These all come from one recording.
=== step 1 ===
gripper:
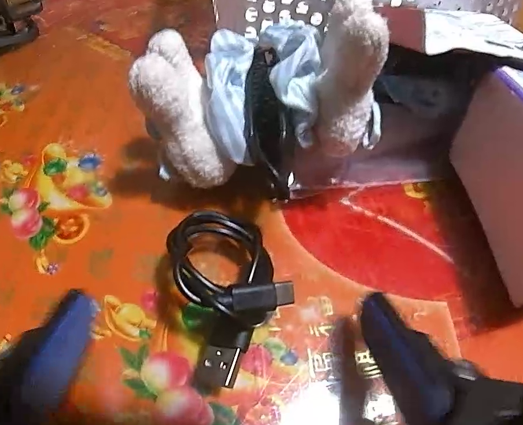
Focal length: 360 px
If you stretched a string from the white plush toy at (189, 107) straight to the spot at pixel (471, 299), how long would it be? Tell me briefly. About 14.6 centimetres, straight-line.
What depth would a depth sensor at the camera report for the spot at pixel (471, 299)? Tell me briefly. Approximately 13.6 centimetres.
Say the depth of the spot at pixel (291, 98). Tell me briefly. That's 12.8 centimetres.
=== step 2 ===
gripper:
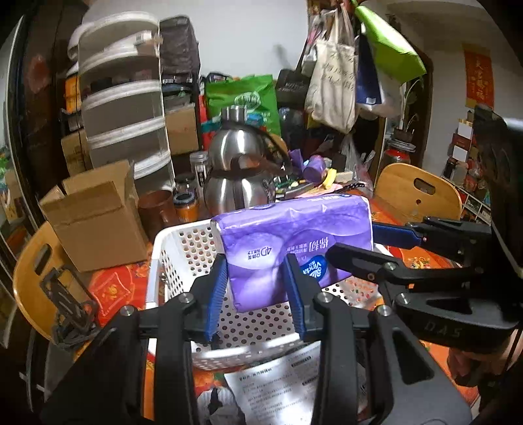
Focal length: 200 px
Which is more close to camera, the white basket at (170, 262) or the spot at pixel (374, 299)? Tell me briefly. I'd say the spot at pixel (374, 299).
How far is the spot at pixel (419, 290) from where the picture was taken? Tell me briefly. I'd estimate 7.1 centimetres.
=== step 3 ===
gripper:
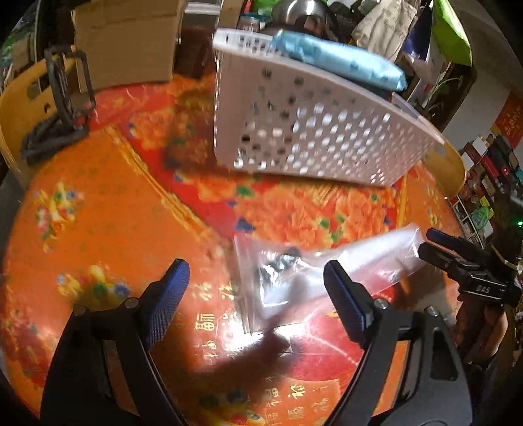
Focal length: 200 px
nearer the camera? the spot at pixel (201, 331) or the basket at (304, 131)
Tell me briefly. The spot at pixel (201, 331) sits closer.
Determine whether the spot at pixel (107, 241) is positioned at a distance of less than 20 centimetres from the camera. yep
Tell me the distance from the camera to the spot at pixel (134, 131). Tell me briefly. It's roughly 20.9 centimetres from the lens.
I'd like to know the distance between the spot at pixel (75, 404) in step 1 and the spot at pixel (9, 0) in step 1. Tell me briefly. Best guess: 51.4 centimetres.
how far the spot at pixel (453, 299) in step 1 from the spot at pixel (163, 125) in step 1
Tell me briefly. roughly 14.1 centimetres
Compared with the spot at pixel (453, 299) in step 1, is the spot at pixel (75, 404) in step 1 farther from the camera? nope
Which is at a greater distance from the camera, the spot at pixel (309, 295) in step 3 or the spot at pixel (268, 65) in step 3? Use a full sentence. The spot at pixel (309, 295) in step 3 is the farther one.
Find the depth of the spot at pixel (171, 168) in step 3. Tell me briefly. Somewhere near 19.1 centimetres.
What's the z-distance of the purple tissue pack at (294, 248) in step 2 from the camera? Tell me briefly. Its depth is about 12.6 centimetres.
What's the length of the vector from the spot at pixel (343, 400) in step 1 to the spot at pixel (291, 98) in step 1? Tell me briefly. I'd say 11.0 centimetres.
